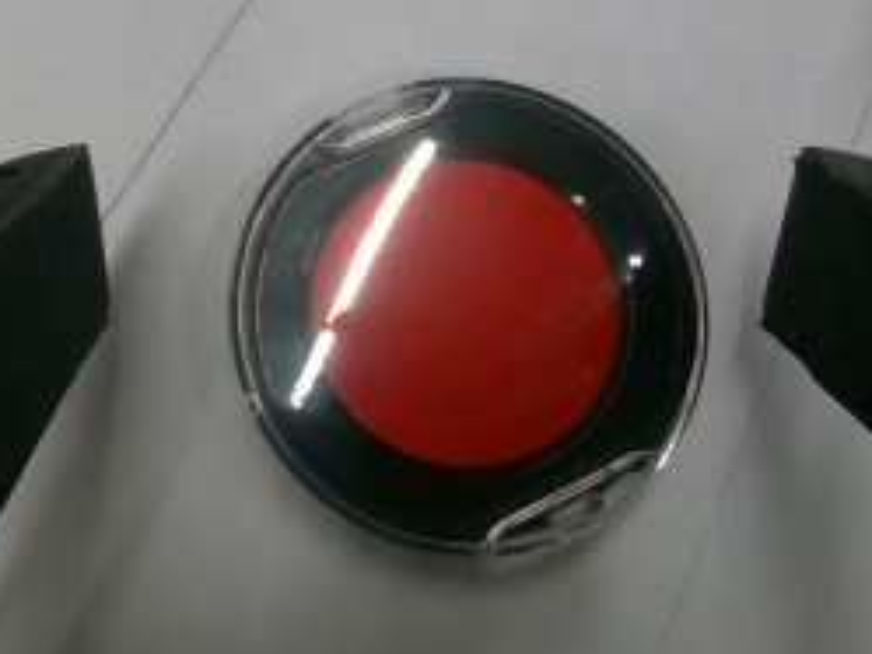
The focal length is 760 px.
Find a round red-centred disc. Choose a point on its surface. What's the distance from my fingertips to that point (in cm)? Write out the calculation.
Where the fingertips would meet: at (422, 215), depth ~ 10.8 cm
Round red-centred disc: at (474, 327), depth ~ 9.8 cm
Forward = object depth - fingertip depth = 9.8 - 10.8 = -1.0 cm
Right of the fingertips ~ 0.6 cm
Down from the fingertips ~ 1.5 cm
Total distance = sqrt(forward**2 + right**2 + down**2) = sqrt((-1.0)**2 + 0.6**2 + 1.5**2) = 1.9 cm
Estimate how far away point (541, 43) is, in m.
0.119
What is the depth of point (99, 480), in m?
0.098
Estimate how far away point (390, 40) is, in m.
0.117
